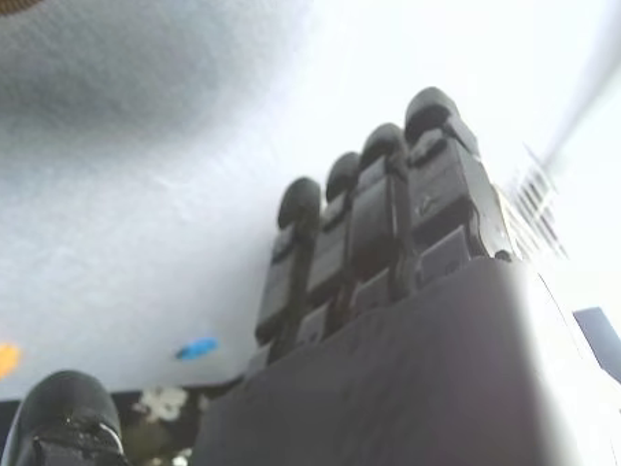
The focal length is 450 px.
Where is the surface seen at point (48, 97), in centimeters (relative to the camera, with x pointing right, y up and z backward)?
(-9.2, 4.7, -15.9)

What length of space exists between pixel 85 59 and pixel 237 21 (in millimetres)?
56

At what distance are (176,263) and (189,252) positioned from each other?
0.055 ft

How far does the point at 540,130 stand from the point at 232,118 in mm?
342

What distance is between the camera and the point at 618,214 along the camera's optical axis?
487 millimetres

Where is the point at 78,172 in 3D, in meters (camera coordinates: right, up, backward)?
(-0.101, 0.026, -0.197)

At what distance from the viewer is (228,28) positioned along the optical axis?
6.82 inches

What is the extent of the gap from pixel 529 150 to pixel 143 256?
0.39 m

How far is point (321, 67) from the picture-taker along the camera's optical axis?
0.714ft

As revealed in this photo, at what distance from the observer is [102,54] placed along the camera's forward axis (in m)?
0.16

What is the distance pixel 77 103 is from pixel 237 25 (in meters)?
0.07

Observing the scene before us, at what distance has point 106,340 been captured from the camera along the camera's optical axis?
1.262 feet

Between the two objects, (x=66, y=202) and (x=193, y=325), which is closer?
(x=66, y=202)

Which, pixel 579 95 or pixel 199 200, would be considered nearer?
pixel 199 200

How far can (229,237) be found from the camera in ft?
1.06

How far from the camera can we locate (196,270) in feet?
1.14

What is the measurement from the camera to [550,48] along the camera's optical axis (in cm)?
30.9

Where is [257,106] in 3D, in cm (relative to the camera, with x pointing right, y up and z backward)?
(-2.5, 6.0, -21.8)

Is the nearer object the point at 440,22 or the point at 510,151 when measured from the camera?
the point at 440,22

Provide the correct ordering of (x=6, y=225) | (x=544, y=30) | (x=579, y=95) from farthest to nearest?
1. (x=579, y=95)
2. (x=544, y=30)
3. (x=6, y=225)

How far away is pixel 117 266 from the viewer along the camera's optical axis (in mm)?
283

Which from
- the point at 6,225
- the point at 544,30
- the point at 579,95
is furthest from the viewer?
the point at 579,95

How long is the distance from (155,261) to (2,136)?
0.493 ft
